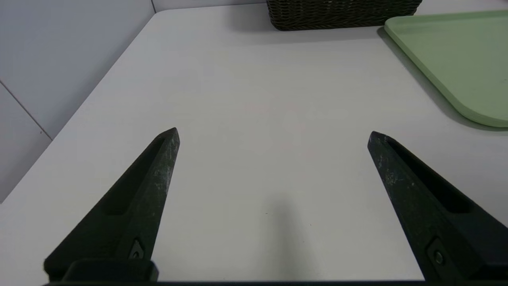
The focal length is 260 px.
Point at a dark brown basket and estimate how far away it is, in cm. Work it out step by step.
Location: (295, 14)
Endpoints: (269, 15), (407, 15)
Size in pixels = 407 - 269 = 138 px
Physical size ≈ 22.6 cm
Distance = focal length × physical size / size in pixels = 260 × 22.6 / 138 = 42.6 cm
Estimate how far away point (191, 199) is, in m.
0.209
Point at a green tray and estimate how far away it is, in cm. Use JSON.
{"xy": [454, 44], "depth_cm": 35.9}
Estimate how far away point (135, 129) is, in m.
0.277
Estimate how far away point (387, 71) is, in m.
0.327
